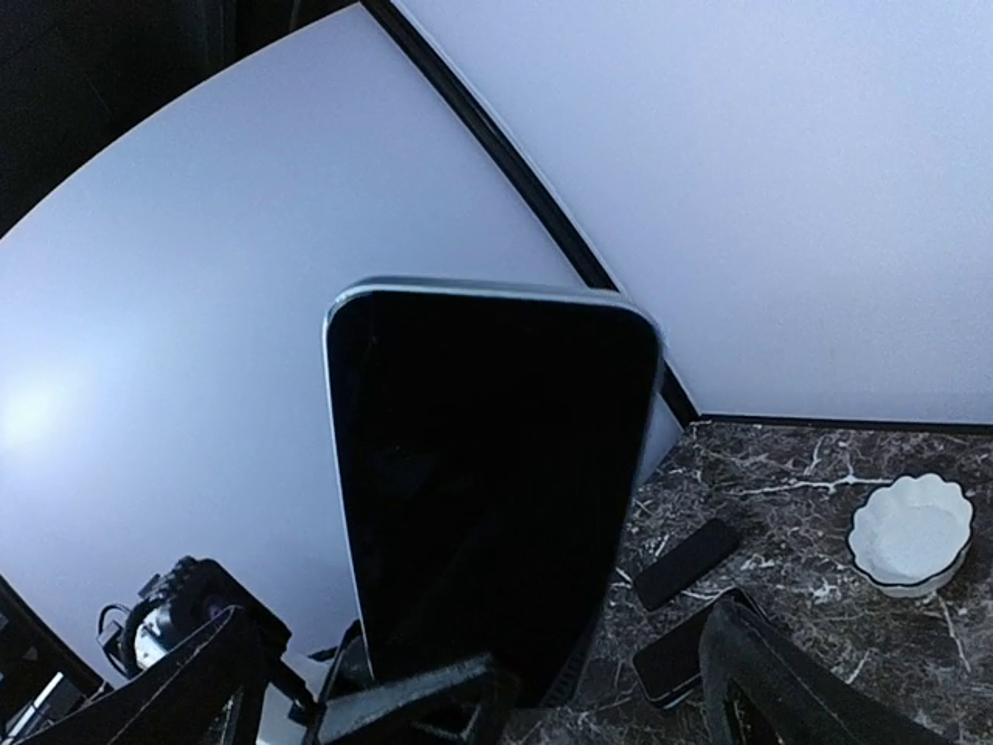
### What distance along the pointing axis separates the jaws from the phone located at column 491, row 404? (Unit: cm) Number only.
3.8

